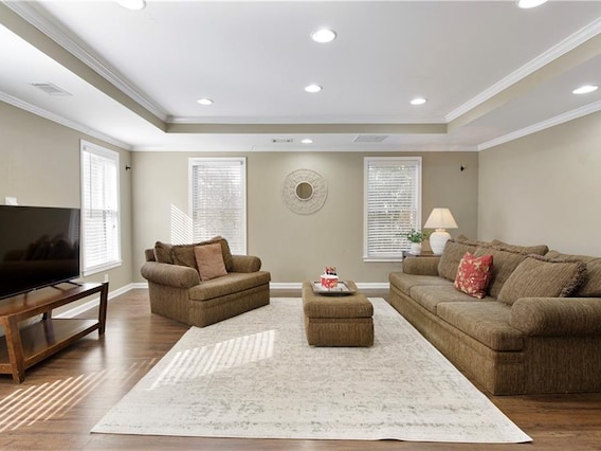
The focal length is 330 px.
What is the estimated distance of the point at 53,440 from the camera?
1801mm

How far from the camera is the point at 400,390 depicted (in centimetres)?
236

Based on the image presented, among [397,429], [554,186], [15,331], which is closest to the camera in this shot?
[397,429]

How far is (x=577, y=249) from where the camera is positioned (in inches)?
146

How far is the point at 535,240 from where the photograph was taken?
14.3 feet

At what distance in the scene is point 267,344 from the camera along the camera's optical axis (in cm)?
316

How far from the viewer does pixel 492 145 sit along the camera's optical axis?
5301 millimetres

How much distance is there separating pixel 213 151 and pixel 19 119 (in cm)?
272

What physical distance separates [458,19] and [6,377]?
431 centimetres

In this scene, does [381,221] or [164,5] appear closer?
[164,5]

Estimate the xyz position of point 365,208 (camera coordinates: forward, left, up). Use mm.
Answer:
(5678, -1118, 301)

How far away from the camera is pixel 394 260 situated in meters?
5.72

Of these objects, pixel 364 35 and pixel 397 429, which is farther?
pixel 364 35

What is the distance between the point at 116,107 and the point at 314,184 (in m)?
3.17

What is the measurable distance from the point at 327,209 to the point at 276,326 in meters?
2.56

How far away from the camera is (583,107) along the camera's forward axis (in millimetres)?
3570

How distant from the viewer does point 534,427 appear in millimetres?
2005

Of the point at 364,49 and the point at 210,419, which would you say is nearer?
the point at 210,419

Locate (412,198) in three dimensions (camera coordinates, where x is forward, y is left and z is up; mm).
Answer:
(5748, -1936, 469)

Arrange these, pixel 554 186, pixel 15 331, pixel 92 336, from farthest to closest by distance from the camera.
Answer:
pixel 554 186, pixel 92 336, pixel 15 331

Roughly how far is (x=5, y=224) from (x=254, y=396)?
8.03 ft

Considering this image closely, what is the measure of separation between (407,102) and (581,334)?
2902 millimetres

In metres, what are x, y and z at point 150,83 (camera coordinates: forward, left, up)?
(3.33, 1.55, 1.47)
